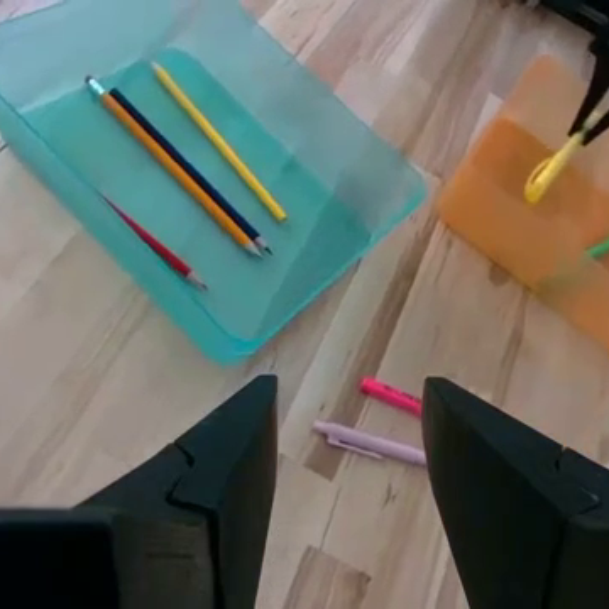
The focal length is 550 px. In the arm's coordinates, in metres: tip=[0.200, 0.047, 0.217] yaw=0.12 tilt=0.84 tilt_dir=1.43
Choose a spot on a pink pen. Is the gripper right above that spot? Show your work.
Pink pen: pixel (345, 438)
Spot straight below the gripper: (212, 518)
Gap right in the picture ≈ 0.083 m
Gap up in the picture ≈ 0.051 m
Picture right, in the arm's axes = (cos(yaw), sin(yaw)) = (cos(0.12), sin(0.12)) = (0.993, 0.120)
Picture up, in the arm's axes = (-sin(yaw), cos(yaw)) = (-0.120, 0.993)
Move = gap right × picture right + gap up × picture up = 0.083 × (0.993, 0.120) + 0.051 × (-0.120, 0.993) = (0.076, 0.061) m
Goal = tip + move = (0.200, 0.047) + (0.076, 0.061) = (0.276, 0.108) m
Distance to move = √(0.076² + 0.061²) = 0.097 m
Lined up (within 0.02 m)? 0.097 ≥ 0.02, so no
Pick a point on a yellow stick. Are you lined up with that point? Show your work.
Yellow stick: pixel (168, 83)
Spot straight below the gripper: (212, 518)
Gap right in the picture ≈ -0.062 m
Gap up in the picture ≈ 0.319 m
Picture right, in the arm's axes = (cos(yaw), sin(yaw)) = (cos(0.12), sin(0.12)) = (0.993, 0.120)
Picture up, in the arm's axes = (-sin(yaw), cos(yaw)) = (-0.120, 0.993)
Move = gap right × picture right + gap up × picture up = -0.062 × (0.993, 0.120) + 0.319 × (-0.120, 0.993) = (-0.100, 0.309) m
Goal = tip + move = (0.200, 0.047) + (-0.100, 0.309) = (0.100, 0.356) m
Distance to move = √((-0.100)² + 0.309²) = 0.325 m
Lined up (within 0.02 m)? 0.325 ≥ 0.02, so no
